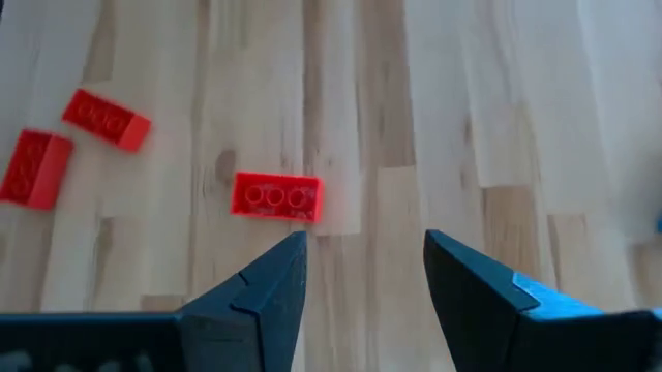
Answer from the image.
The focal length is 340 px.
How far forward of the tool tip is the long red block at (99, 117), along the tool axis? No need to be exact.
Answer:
Looks like 0.18 m.
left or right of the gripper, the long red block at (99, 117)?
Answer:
From what I can see, left.
